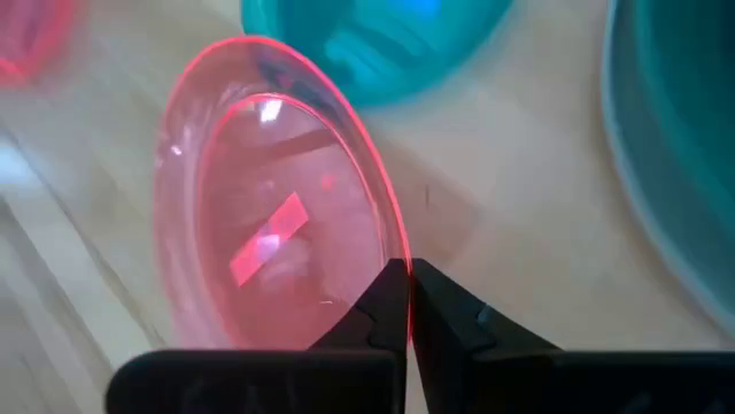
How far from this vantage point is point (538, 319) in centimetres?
15.8

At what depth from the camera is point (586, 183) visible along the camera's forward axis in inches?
6.06

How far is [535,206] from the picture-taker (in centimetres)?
16.1

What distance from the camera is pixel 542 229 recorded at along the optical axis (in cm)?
15.9

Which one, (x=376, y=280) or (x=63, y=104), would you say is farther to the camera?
(x=63, y=104)

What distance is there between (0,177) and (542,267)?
0.433 meters

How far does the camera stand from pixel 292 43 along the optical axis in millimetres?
215

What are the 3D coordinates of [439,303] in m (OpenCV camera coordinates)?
(0.014, 0.019, 0.076)

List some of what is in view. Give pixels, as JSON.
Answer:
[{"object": "pink plate", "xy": [281, 248]}]

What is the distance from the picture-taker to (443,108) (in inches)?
7.04

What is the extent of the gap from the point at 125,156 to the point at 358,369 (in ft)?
0.956

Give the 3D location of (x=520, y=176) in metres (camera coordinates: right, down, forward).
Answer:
(0.067, -0.015, 0.164)

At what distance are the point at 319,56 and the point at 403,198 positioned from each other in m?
0.094

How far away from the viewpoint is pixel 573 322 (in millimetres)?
153

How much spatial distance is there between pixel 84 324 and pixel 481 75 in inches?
12.32

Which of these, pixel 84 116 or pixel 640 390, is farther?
pixel 84 116

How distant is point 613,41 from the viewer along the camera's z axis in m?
0.138

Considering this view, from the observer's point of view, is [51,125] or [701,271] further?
[51,125]
